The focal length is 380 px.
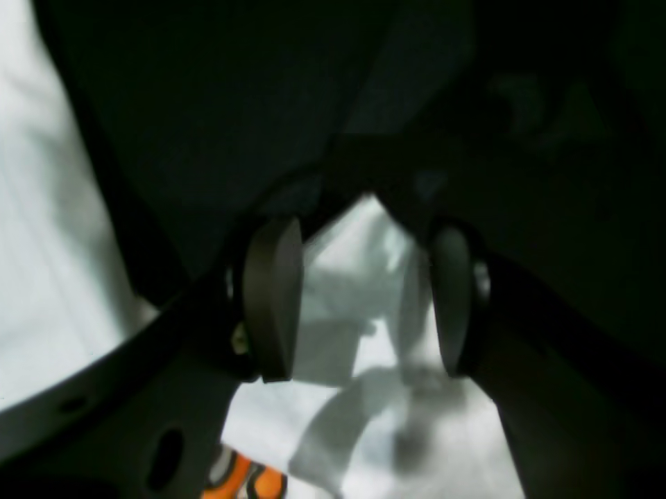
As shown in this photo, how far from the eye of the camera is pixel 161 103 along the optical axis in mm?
147

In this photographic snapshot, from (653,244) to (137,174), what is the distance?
0.647 feet

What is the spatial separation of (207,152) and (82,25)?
6.3 centimetres

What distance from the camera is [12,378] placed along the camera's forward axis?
0.183 meters

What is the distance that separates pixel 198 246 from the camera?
0.160 metres

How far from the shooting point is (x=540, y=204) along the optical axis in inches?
5.23

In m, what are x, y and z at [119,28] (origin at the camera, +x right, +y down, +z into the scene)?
(-0.077, -0.080, 0.143)

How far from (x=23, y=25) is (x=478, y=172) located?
0.174 metres

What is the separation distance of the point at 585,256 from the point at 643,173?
3.4 cm

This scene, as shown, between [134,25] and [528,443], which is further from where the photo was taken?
[134,25]

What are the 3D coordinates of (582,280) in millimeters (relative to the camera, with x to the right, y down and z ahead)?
(94, 12, 136)

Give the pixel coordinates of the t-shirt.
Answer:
(359, 277)

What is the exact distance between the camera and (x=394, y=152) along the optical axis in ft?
0.452

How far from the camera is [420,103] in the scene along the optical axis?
0.434ft

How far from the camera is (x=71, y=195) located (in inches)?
6.23

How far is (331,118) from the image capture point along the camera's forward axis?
139 mm

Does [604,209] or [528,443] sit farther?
[604,209]
